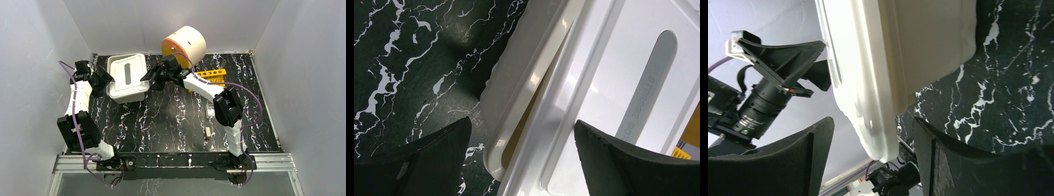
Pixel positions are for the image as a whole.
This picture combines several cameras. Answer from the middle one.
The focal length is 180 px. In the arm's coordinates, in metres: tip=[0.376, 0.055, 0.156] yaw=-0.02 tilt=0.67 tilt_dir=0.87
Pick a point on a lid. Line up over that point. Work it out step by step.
Lid: pixel (615, 61)
Going straight down, the gripper lands at: (521, 120)
Error right in the picture ≈ 0.087 m
Error up in the picture ≈ 0.046 m
Picture right, in the arm's axes = (cos(yaw), sin(yaw)) = (cos(-0.02), sin(-0.02)) = (1.000, -0.020)
Picture up, in the arm's axes = (-sin(yaw), cos(yaw)) = (0.020, 1.000)
Move = error right × picture right + error up × picture up = 0.087 × (1.000, -0.020) + 0.046 × (0.020, 1.000) = (0.088, 0.044) m
Goal = tip + move = (0.376, 0.055) + (0.088, 0.044) = (0.464, 0.099) m
Distance to move = √(0.088² + 0.044²) = 0.098 m
Lined up before the move (within 0.02 m)? 0.098 ≥ 0.02, so no
